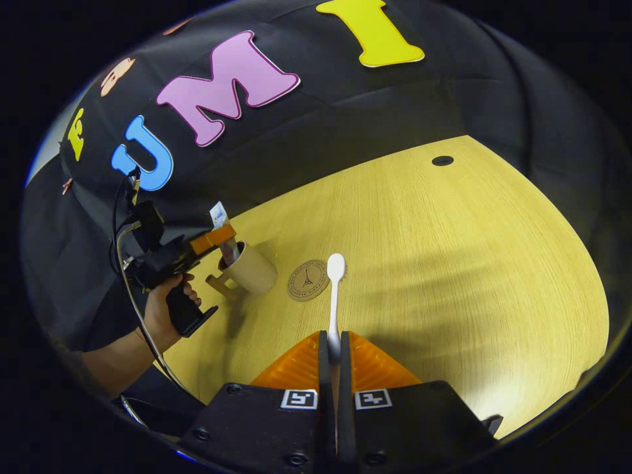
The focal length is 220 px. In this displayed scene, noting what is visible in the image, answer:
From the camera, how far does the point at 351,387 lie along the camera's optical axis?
0.235 ft

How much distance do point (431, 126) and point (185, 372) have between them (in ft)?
3.185

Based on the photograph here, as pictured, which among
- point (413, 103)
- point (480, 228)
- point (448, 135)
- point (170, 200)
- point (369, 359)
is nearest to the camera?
point (369, 359)

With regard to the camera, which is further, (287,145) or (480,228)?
(287,145)

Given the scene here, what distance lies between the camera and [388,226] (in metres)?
0.344

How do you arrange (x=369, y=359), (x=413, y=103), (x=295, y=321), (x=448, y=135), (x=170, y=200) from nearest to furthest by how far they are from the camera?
(x=369, y=359) → (x=295, y=321) → (x=413, y=103) → (x=448, y=135) → (x=170, y=200)

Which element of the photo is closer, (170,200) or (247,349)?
(247,349)

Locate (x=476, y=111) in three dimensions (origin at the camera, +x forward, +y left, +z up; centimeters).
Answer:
(34.8, -42.9, 39.9)

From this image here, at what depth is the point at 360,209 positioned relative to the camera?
0.430m

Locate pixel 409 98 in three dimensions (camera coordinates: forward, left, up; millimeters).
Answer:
(392, -234, 410)

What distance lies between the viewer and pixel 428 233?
28.6 centimetres

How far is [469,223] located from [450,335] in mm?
187

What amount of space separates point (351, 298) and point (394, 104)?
1.741 feet

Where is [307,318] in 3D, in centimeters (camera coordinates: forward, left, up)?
(29.2, 1.3, -13.8)

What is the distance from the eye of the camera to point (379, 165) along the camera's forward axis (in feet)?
1.758

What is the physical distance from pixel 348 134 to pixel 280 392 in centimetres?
61.1

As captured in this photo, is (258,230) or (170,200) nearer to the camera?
(258,230)

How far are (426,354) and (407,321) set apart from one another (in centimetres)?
5.2

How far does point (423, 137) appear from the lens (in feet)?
1.596

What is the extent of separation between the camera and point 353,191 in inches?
19.70

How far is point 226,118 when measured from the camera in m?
0.470

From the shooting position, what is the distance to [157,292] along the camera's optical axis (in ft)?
0.669

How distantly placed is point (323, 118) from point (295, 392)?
600mm
